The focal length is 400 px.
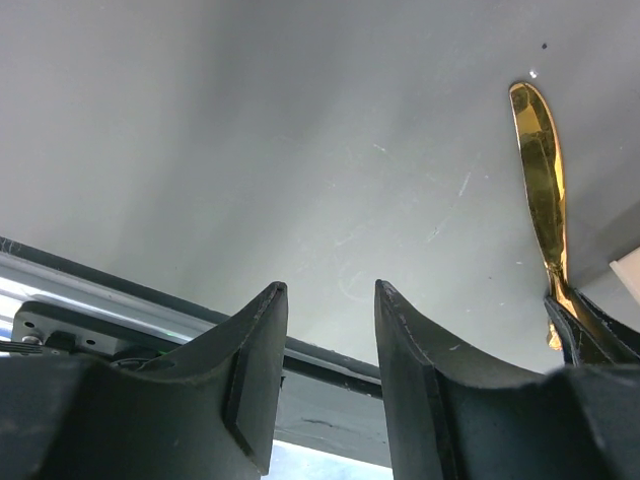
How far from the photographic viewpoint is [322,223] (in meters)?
0.228

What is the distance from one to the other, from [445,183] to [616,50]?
9.0 centimetres

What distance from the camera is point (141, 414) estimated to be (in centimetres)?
4.5

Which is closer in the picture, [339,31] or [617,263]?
[339,31]

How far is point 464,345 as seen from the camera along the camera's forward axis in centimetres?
8.6

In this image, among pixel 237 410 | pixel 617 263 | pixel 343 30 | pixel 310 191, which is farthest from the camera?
pixel 617 263

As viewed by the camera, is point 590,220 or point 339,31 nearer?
point 339,31

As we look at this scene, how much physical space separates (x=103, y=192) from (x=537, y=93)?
22.3 centimetres

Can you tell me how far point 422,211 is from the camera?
0.222 metres

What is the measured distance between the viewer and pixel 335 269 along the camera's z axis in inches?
9.94

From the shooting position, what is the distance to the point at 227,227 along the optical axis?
230 mm

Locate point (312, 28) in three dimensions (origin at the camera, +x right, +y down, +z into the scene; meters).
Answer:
(-0.003, -0.087, 0.161)

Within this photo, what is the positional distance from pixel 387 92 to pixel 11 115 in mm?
176

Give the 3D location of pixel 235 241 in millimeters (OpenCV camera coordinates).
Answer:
(-50, 1, 237)

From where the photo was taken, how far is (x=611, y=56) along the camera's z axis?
0.167 meters

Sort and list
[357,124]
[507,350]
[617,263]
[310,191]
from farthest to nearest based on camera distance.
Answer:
[507,350], [617,263], [310,191], [357,124]

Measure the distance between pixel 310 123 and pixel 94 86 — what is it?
9.8cm

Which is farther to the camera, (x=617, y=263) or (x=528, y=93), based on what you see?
(x=617, y=263)

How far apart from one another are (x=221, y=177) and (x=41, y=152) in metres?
0.090

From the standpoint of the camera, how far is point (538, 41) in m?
0.163

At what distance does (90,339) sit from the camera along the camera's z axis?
0.290 meters

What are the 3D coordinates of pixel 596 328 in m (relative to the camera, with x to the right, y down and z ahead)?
(0.158, 0.050, 0.221)

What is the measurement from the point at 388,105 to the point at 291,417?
30.7cm
